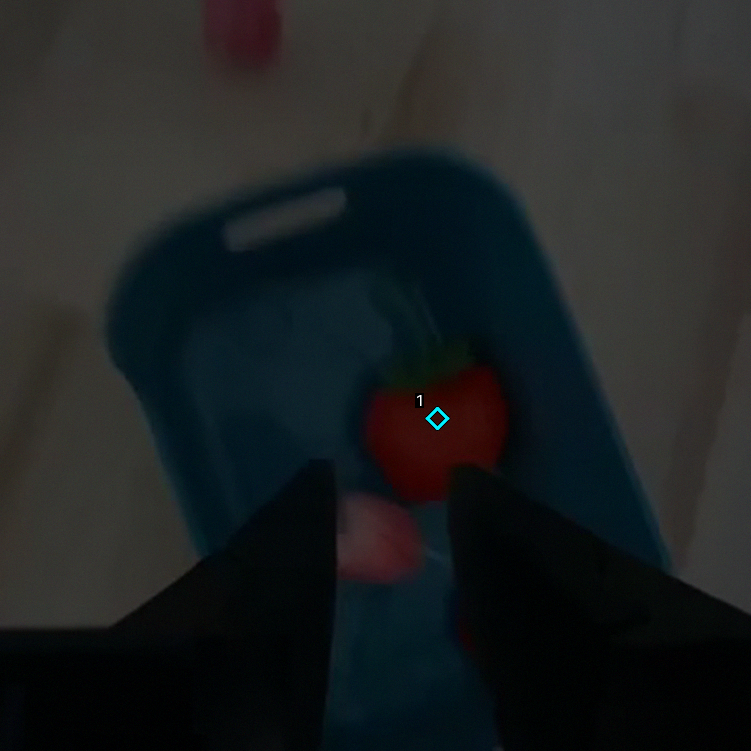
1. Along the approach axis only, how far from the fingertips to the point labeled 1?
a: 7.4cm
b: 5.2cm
a
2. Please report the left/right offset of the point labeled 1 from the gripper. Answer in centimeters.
right 1.9cm
